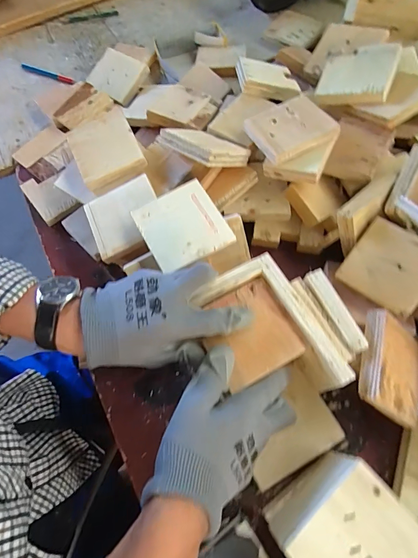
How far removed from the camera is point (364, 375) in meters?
0.341

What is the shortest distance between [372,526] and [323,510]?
37mm

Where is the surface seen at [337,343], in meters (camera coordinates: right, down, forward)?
(0.120, 0.059, 0.351)

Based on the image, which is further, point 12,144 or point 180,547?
point 12,144

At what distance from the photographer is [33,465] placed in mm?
374

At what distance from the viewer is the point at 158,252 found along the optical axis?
0.381m

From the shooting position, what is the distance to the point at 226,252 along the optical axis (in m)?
0.426

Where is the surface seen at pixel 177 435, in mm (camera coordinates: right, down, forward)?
(-28, 124, 291)

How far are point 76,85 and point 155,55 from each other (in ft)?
0.531

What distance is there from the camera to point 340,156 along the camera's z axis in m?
0.453

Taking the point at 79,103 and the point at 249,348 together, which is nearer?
the point at 249,348

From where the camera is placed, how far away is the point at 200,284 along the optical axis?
335mm

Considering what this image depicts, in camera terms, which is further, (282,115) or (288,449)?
(282,115)

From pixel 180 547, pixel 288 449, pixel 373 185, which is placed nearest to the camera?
pixel 180 547

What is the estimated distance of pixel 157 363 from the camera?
0.341 metres

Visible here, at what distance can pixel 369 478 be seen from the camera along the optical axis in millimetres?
300

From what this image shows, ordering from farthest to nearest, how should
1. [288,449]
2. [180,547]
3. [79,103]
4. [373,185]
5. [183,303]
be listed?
[79,103], [373,185], [288,449], [183,303], [180,547]

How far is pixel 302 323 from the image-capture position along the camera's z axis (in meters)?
0.348

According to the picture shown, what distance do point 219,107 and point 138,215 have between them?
24.6 centimetres

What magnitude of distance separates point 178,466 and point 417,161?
412 mm

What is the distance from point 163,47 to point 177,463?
0.717 meters

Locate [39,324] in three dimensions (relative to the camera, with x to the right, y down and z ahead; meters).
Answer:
(-0.158, 0.040, 0.311)

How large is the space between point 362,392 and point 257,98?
0.401 meters
